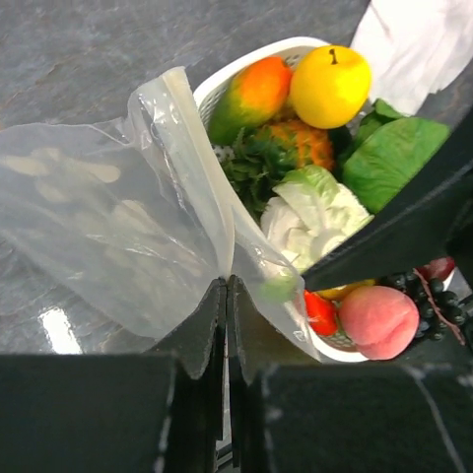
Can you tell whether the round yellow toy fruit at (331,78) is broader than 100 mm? no
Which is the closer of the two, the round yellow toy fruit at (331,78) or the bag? the round yellow toy fruit
